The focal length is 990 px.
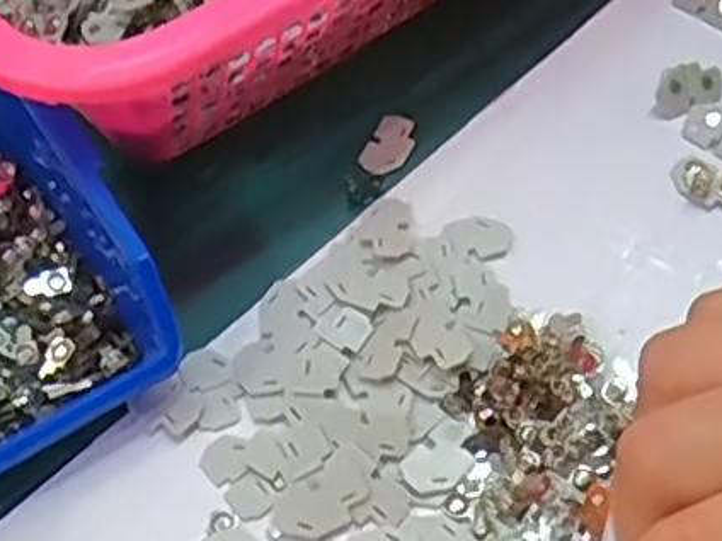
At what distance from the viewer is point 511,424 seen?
29.0cm

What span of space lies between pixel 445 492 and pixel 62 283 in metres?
0.14

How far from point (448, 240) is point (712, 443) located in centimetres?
15.5

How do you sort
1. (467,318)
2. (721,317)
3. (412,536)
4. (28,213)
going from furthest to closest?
(28,213) → (467,318) → (412,536) → (721,317)

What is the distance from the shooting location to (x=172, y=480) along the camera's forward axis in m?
0.29

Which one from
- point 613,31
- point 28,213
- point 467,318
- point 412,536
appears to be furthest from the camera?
point 613,31

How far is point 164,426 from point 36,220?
91 mm

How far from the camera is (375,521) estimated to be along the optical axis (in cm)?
27.8

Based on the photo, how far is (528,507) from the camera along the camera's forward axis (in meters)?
0.28

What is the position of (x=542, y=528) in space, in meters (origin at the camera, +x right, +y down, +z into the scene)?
(0.051, 0.072, 0.276)

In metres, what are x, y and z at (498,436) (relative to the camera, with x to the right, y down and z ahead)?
(0.040, 0.049, 0.289)

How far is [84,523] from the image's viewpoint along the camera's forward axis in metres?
0.28

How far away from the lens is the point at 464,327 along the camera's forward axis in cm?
30.4

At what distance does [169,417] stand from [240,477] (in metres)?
0.03

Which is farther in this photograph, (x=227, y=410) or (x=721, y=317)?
(x=227, y=410)

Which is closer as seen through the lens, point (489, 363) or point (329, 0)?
point (489, 363)

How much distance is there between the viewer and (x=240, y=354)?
30.7 centimetres

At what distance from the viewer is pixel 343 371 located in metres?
0.30

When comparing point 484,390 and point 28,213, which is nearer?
point 484,390

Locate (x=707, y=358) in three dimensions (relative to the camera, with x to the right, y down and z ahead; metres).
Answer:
(0.070, 0.018, 0.197)

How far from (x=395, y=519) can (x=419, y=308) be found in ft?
0.22

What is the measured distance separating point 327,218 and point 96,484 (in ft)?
0.41

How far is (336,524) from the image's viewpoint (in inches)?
10.89
